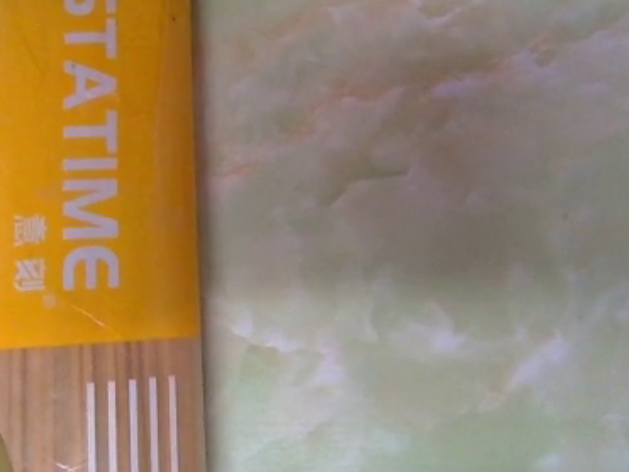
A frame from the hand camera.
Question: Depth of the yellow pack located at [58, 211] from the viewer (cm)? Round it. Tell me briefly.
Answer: 19 centimeters, roughly.

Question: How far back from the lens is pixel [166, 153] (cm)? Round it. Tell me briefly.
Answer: About 20 centimeters.

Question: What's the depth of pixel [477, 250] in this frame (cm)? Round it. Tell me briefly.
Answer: 20 centimeters, roughly.

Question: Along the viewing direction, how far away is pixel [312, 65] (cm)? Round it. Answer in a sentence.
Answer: I'd estimate 22 centimeters.

